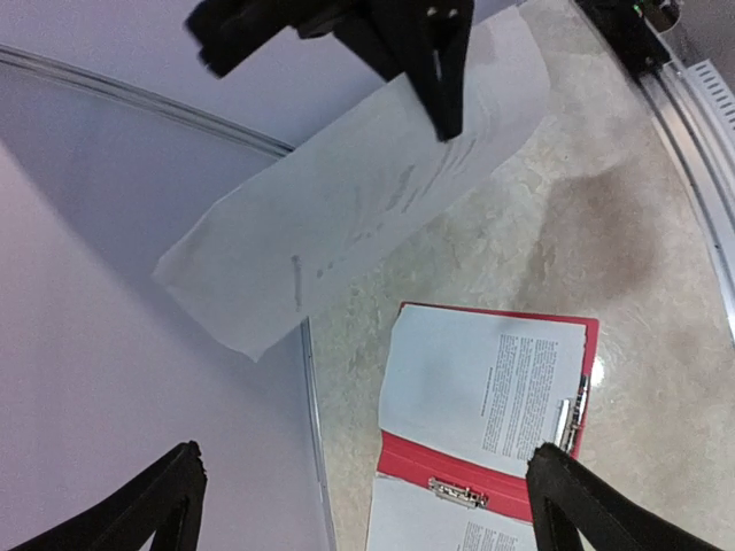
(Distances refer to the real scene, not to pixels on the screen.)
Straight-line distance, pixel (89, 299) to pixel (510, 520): 28 in.
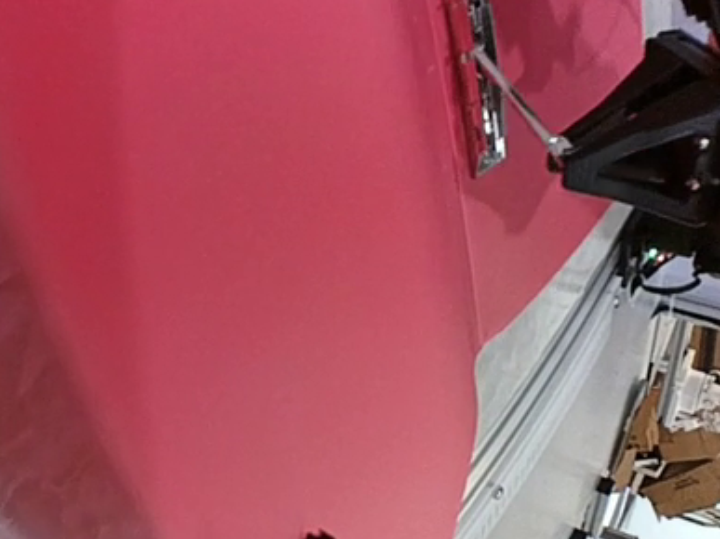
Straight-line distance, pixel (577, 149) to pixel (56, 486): 9 in.
